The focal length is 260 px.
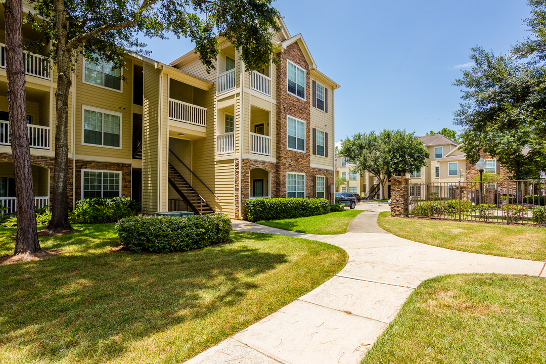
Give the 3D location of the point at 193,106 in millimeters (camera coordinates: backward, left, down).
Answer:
(-14703, 4434, -4236)

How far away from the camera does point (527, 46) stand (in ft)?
41.6

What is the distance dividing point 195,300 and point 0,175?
1501 centimetres

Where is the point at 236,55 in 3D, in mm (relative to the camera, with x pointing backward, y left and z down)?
(-13922, 1945, -6694)

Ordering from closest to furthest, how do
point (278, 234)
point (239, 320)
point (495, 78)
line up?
point (239, 320) → point (278, 234) → point (495, 78)

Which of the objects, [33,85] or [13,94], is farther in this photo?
[33,85]

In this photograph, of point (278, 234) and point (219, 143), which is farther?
point (219, 143)

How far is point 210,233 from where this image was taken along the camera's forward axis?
758 centimetres

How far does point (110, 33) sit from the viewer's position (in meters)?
11.2

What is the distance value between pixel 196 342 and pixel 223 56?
15596mm

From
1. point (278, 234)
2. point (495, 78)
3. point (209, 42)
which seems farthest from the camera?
point (495, 78)

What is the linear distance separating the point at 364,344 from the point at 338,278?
2047 mm

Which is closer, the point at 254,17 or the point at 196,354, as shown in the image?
the point at 196,354

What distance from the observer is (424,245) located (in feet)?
24.3

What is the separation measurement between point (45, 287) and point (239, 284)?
3.21 meters

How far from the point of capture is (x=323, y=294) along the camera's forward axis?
13.1 feet

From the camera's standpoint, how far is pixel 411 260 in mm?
5863

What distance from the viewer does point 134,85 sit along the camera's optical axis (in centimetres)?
1548

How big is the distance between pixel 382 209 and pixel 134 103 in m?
19.7

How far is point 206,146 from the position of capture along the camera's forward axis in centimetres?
1534

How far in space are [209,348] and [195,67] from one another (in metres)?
16.9

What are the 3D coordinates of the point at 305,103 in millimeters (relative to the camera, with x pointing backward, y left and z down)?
(-17719, -2168, -5275)

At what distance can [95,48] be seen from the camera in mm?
11914
